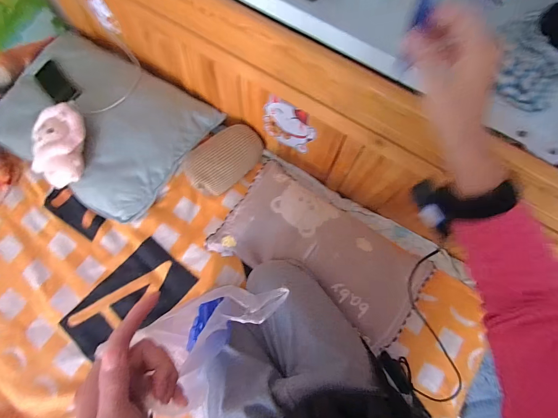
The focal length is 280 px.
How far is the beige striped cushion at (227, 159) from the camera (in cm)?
78.4
